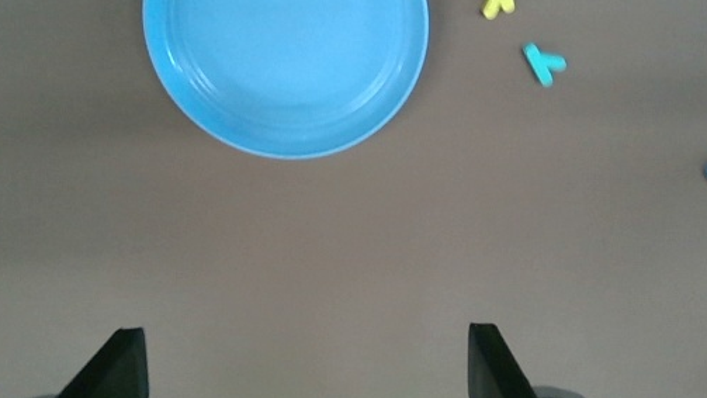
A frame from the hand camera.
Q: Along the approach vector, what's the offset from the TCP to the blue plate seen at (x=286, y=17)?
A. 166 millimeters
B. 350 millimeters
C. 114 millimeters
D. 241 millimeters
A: D. 241 millimeters
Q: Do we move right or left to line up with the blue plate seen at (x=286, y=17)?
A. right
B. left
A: B. left
